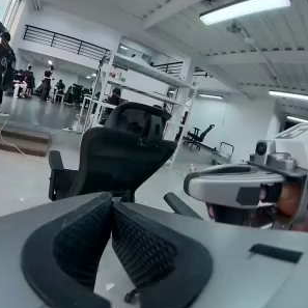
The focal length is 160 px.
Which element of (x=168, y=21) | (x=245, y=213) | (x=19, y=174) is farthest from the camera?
(x=168, y=21)

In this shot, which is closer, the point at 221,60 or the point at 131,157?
the point at 131,157

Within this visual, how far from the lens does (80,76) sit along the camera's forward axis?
4.356 m

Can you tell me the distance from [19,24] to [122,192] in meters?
7.053

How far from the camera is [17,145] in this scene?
1.732 meters

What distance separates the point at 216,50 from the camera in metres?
3.167

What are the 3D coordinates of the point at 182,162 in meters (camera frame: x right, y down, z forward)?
(0.718, 0.209, 4.008)

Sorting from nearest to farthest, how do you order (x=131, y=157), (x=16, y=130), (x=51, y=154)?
(x=131, y=157) < (x=51, y=154) < (x=16, y=130)

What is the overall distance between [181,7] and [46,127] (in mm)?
3163

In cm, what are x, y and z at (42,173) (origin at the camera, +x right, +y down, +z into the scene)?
(-134.9, 29.6, 164.2)

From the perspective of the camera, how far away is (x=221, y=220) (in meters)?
0.209

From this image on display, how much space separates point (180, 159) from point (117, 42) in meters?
4.296

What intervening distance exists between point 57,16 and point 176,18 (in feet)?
14.004

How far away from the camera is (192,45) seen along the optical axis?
322.1 cm

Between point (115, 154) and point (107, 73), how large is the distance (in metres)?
2.071

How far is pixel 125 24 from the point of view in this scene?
2.439 m

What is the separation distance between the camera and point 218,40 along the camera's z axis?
8.848 feet

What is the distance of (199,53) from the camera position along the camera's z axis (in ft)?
11.272

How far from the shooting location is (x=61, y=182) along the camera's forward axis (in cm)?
95.3

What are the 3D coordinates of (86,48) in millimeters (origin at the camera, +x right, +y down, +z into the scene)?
(-2074, -3486, 4071)

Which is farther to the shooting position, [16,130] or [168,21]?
[168,21]

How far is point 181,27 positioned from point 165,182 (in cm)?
295.9

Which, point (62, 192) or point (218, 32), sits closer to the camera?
point (62, 192)
